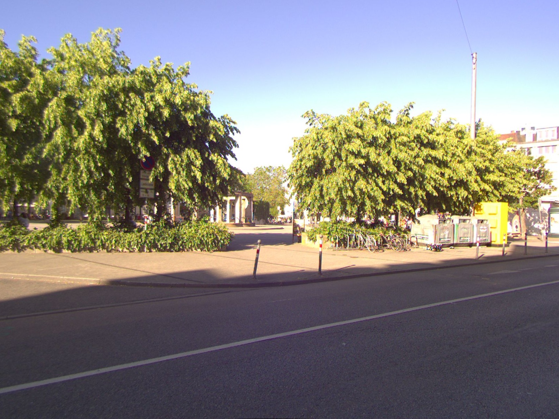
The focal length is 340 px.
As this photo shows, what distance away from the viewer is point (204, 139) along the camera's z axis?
15559 millimetres

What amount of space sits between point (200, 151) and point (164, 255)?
4.37 meters

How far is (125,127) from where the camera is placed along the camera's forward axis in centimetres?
1187

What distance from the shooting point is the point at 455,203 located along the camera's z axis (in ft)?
66.3

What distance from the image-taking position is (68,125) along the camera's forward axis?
11.5 metres

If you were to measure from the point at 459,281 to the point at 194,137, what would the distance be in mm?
10587

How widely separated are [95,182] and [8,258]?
11.7ft

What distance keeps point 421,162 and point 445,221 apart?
10.3 ft

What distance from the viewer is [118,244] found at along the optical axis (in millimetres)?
13098

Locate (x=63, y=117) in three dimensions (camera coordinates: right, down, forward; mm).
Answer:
(-7326, -3010, 11535)

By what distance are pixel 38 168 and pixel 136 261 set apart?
7.46m

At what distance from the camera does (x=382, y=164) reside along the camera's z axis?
15855 mm

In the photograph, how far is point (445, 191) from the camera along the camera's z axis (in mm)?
18359

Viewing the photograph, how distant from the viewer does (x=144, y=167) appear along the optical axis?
13417 millimetres

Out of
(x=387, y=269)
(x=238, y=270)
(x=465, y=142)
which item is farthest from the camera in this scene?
(x=465, y=142)

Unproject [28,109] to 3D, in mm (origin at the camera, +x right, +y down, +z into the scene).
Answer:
(-8339, -3210, 11298)

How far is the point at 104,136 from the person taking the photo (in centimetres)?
1237

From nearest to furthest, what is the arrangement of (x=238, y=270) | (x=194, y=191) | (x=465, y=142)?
1. (x=238, y=270)
2. (x=194, y=191)
3. (x=465, y=142)

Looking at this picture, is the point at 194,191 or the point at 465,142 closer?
the point at 194,191

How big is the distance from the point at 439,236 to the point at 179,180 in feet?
41.6

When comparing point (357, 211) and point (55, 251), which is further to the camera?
point (357, 211)

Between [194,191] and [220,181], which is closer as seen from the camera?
[194,191]

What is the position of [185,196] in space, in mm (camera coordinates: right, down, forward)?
(-3748, -517, 13649)
